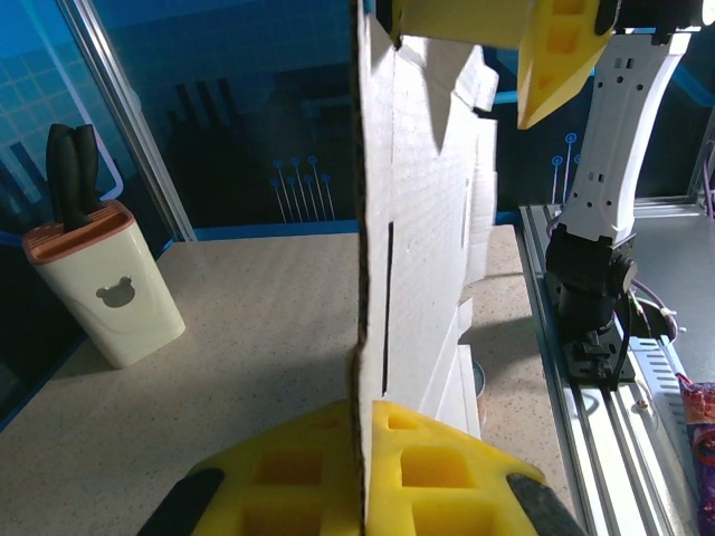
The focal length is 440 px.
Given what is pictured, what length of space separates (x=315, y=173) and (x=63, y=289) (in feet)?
1.578

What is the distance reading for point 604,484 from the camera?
40.3 cm

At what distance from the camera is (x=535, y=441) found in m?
0.446

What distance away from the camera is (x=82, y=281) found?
55.4 cm

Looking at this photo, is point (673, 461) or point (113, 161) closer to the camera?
point (673, 461)

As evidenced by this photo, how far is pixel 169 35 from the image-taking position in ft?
2.469

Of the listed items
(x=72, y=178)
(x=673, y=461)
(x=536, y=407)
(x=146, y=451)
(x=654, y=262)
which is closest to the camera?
(x=673, y=461)

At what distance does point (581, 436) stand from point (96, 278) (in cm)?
60.6

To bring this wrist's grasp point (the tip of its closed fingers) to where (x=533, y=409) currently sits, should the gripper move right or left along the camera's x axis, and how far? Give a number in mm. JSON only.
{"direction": "right", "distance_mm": 193}

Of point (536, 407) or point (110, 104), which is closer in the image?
point (536, 407)

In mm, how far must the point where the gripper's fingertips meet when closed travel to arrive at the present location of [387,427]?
17

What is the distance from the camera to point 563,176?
77.2 cm

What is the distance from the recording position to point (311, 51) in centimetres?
72.9

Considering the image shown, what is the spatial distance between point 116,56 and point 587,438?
94.5 cm

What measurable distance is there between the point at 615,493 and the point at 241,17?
82.0 cm

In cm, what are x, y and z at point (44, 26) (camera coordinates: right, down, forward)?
(-50.3, -38.7, 69.1)

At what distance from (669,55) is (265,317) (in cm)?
57.9

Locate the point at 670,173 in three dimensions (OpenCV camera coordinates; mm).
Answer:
(539, -161, 740)

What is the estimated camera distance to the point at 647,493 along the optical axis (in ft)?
1.280

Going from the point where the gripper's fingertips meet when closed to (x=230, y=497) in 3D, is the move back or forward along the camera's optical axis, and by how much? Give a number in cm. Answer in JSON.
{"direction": "back", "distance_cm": 3.6}

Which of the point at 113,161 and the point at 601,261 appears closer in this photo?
the point at 601,261

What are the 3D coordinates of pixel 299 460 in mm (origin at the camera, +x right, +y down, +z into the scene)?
(-9, 31, 70)

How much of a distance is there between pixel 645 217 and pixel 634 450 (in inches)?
18.06

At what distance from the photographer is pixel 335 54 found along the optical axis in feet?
2.373

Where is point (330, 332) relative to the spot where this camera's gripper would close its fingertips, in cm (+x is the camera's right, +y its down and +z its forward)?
(-4.1, 6.0, 54.0)

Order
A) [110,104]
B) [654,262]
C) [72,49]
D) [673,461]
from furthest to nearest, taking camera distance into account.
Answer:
[110,104], [72,49], [654,262], [673,461]

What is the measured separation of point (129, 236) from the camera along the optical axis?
56.9 cm
